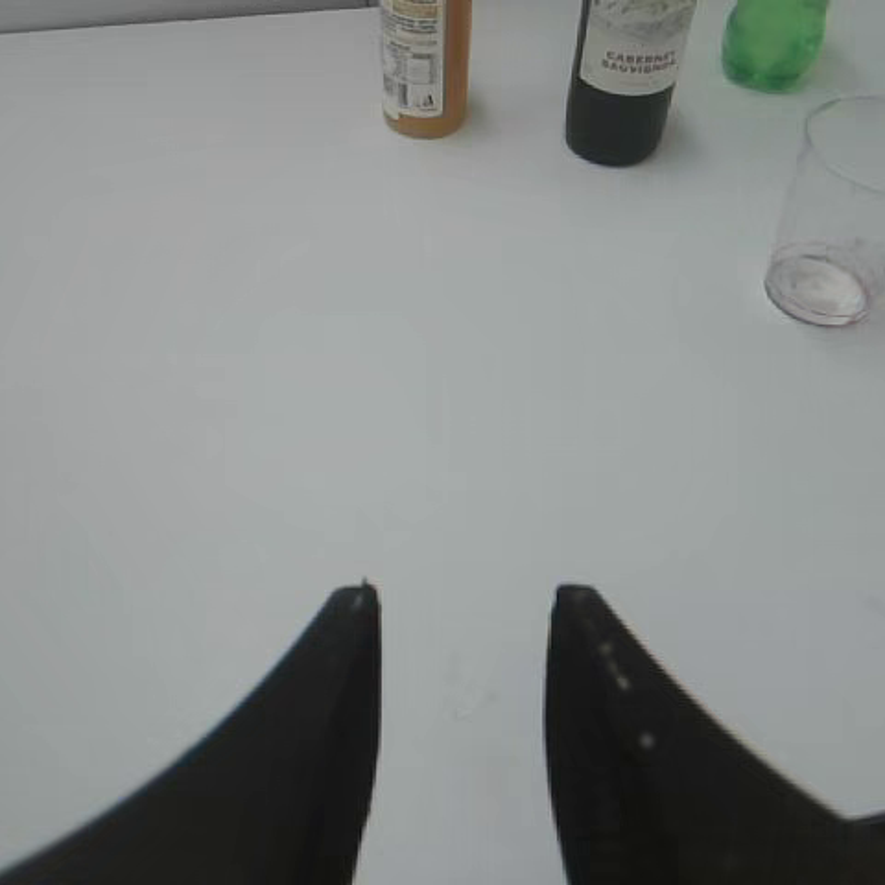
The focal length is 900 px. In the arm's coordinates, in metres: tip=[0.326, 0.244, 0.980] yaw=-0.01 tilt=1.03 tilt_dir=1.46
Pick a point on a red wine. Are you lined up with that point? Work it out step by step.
Red wine: pixel (629, 80)
Where the gripper would land if lowered vertically: below the image
Gap right in the image ≈ 0.114 m
Gap up in the image ≈ 0.381 m
Image right, in the arm's axes = (cos(yaw), sin(yaw)) = (cos(-0.01), sin(-0.01)) = (1.000, -0.010)
Image up, in the arm's axes = (-sin(yaw), cos(yaw)) = (0.010, 1.000)
Move = gap right * image right + gap up * image up = 0.114 * (1.000, -0.010) + 0.381 * (0.010, 1.000) = (0.118, 0.380) m
New position = tip + move = (0.326, 0.244) + (0.118, 0.380) = (0.444, 0.624) m
Distance to move = sqrt(0.118^2 + 0.380^2) = 0.398 m
Lined up (within 0.02 m)? 0.398 >= 0.02, so no
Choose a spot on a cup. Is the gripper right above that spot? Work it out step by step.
Cup: pixel (863, 209)
Where the gripper would land if lowered vertically: below the image
Gap right in the image ≈ 0.192 m
Gap up in the image ≈ 0.260 m
Image right, in the arm's axes = (cos(yaw), sin(yaw)) = (cos(-0.01), sin(-0.01)) = (1.000, -0.010)
Image up, in the arm's axes = (-sin(yaw), cos(yaw)) = (0.010, 1.000)
Move = gap right * image right + gap up * image up = 0.192 * (1.000, -0.010) + 0.260 * (0.010, 1.000) = (0.195, 0.258) m
New position = tip + move = (0.326, 0.244) + (0.195, 0.258) = (0.521, 0.502) m
Distance to move = sqrt(0.195^2 + 0.258^2) = 0.323 m
Lined up (within 0.02 m)? 0.323 >= 0.02, so no
